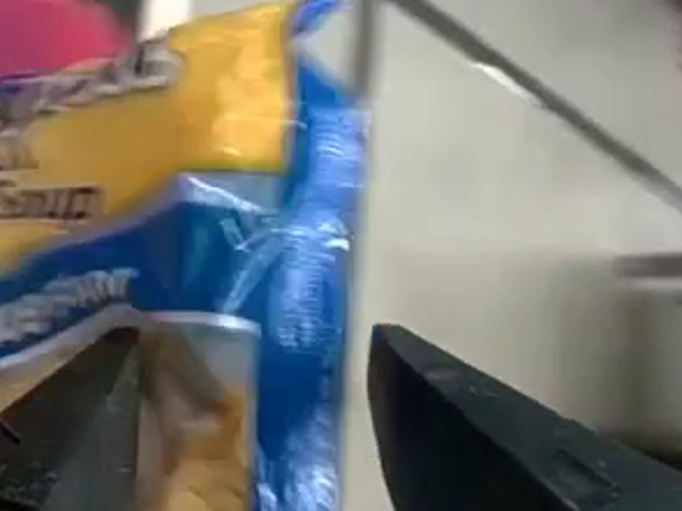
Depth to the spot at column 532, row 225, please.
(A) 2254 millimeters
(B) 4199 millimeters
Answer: A
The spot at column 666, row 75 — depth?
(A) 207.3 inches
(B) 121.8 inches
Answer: B
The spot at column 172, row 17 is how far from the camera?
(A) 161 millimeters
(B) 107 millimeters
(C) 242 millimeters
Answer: C
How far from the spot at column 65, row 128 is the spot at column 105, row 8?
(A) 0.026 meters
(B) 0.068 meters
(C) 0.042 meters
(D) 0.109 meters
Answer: D
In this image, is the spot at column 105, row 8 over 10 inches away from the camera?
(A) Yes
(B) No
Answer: B
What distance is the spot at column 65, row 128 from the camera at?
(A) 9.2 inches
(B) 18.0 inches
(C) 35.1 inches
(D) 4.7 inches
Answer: D
